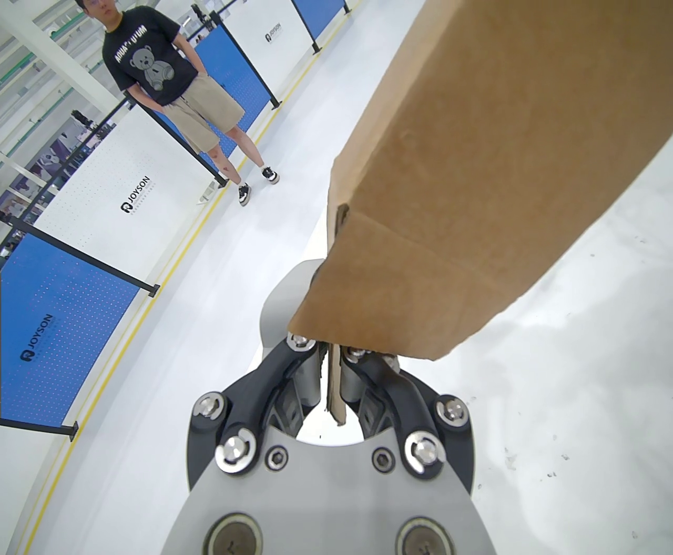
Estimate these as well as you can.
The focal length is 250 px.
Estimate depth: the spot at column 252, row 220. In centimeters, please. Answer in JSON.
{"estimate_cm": 214}
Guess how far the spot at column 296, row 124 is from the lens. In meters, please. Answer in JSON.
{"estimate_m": 2.69}
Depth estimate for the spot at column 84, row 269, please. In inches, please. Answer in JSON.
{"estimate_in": 78}
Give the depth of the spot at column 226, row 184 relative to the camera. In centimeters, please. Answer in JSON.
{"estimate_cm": 282}
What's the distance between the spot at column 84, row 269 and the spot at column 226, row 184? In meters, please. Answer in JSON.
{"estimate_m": 1.57}
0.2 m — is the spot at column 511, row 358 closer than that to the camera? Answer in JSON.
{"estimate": false}
